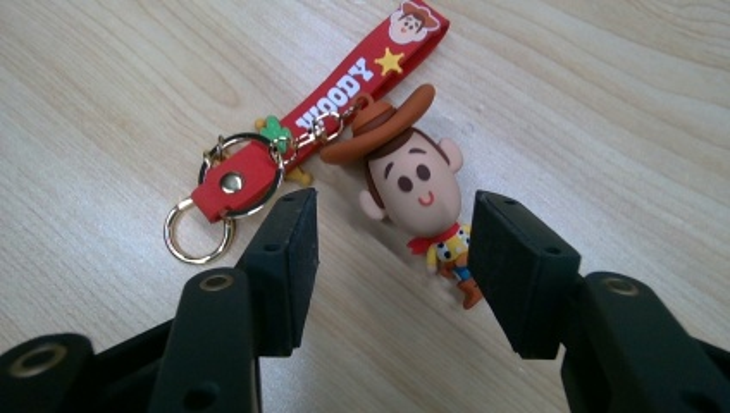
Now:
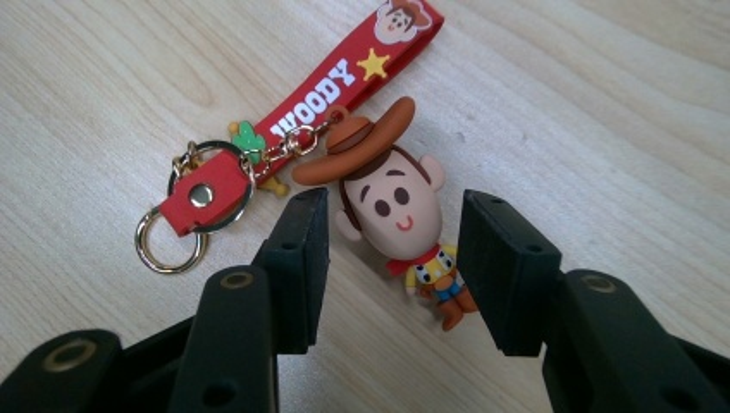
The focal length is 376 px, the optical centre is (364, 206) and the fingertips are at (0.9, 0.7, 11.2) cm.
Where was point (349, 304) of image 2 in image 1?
[376, 288]
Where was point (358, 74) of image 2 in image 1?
[376, 70]
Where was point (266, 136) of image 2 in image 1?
[291, 128]
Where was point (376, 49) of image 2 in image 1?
[391, 48]
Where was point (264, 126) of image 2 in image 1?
[289, 120]
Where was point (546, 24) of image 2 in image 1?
[538, 30]
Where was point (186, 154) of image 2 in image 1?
[217, 146]
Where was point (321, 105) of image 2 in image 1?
[342, 99]
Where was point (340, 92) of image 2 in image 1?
[359, 86]
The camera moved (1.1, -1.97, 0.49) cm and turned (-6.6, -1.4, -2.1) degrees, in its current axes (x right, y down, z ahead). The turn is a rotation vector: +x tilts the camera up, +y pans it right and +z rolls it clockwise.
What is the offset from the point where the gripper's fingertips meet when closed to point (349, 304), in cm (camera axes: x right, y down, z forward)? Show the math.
Match in image 1: (376, 288)
Lens distortion: small
Without the rotation = (376, 288) rotated by (6.6, 1.4, 2.1) degrees = (383, 244)
Disparity in y = 244 − 304 = -60 px
Pixels from centre = 244 − 206 = 38 px
Depth = (focal length × move down − pixels from centre × move ahead) ÷ disparity = (376 × (-1.97) − 38 × 0.49) ÷ (-60) = (-740.72 − 18.62) ÷ (-60) = -759.34 ÷ (-60) = 12.7 cm
Right of the camera = (x − centre x) × depth ÷ focal length = (349 − 364) × 12.7 ÷ 376 = -0.5 cm
Down from the camera = (y − centre y) × depth ÷ focal length = (304 − 206) × 12.7 ÷ 376 = 3.3 cm
From the fingertips = (right, down, depth) − fingertips = (-0.5, 3.3, 12.7) − (0.9, 0.7, 11.2) = (-1.4, 2.6, 1.5) cm
Between the fingers? no
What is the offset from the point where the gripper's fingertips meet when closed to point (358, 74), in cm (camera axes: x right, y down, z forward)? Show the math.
Match in image 1: (376, 70)
Lens distortion: small
Without the rotation = (376, 70) rotated by (6.6, 1.4, 2.1) degrees = (392, 19)
Disparity in y = 19 − 74 = -55 px
Pixels from centre = 19 − 206 = -187 px
Depth = (focal length × move down − pixels from centre × move ahead) ÷ disparity = (376 × (-1.97) − (-187) × 0.49) ÷ (-55) = (-740.72 − (-91.63)) ÷ (-55) = -649.09 ÷ (-55) = 11.8 cm
Right of the camera = (x − centre x) × depth ÷ focal length = (358 − 364) × 11.8 ÷ 376 = -0.2 cm
Down from the camera = (y − centre y) × depth ÷ focal length = (74 − 206) × 11.8 ÷ 376 = -4.1 cm
From the fingertips = (right, down, depth) − fingertips = (-0.2, -4.1, 11.8) − (0.9, 0.7, 11.2) = (-1.1, -4.8, 0.6) cm
Between the fingers? no
